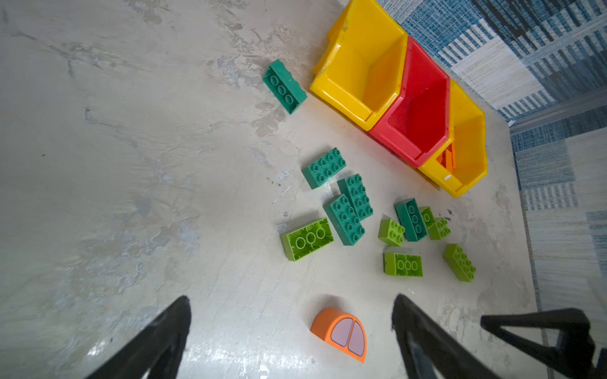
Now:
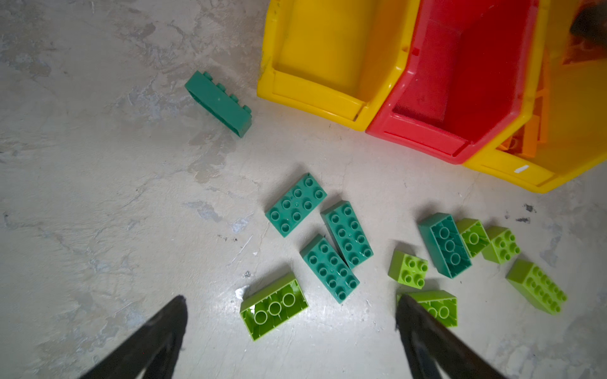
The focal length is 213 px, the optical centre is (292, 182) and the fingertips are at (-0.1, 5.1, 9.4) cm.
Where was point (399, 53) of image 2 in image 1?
[396, 86]
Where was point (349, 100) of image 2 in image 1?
[365, 107]
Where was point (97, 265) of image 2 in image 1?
[163, 176]
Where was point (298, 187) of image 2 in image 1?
[330, 153]
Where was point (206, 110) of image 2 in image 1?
[270, 89]
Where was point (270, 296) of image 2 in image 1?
[308, 227]
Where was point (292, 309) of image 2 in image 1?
[322, 241]
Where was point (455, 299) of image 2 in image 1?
[420, 256]
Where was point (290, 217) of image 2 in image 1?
[323, 172]
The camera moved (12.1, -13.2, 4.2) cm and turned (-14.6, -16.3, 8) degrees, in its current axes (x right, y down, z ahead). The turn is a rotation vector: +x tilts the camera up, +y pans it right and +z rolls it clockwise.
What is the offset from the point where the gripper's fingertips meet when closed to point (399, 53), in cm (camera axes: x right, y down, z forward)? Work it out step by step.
Same point in image 1: (396, 86)
Lens distortion: small
Without the rotation = (396, 86) rotated by (14.6, 16.3, -8) degrees = (494, -52)
Parallax in y = -52 - 53 = -105 px
Pixels from centre = -52 - 182 = -234 px
Depth = (focal length * move down - pixels from centre * move ahead) / parallax = (213 * (-13.2) - (-234) * 4.2) / (-105) = (-2811.6 - (-982.8)) / (-105) = -1828.8 / (-105) = 17.4 cm
Right of the camera: about 8.8 cm
Down from the camera: about -10.0 cm
From the fingertips = (right, down, depth) - fingertips = (8.8, -10.0, 17.4) - (-0.1, 5.1, 9.4) = (8.9, -15.1, 8.0) cm
Between the fingers? no
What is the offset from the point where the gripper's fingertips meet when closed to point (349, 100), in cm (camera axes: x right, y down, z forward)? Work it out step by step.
Same point in image 1: (365, 107)
Lens distortion: small
Without the rotation = (365, 107) rotated by (14.6, 16.3, -8) degrees = (442, 0)
Parallax in y = 0 - 100 = -100 px
Pixels from centre = 0 - 182 = -182 px
Depth = (focal length * move down - pixels from centre * move ahead) / parallax = (213 * (-13.2) - (-182) * 4.2) / (-100) = (-2811.6 - (-764.4)) / (-100) = -2047.2 / (-100) = 20.5 cm
Right of the camera: about 5.5 cm
Down from the camera: about -7.5 cm
From the fingertips = (right, down, depth) - fingertips = (5.5, -7.5, 20.5) - (-0.1, 5.1, 9.4) = (5.6, -12.6, 11.1) cm
Between the fingers? no
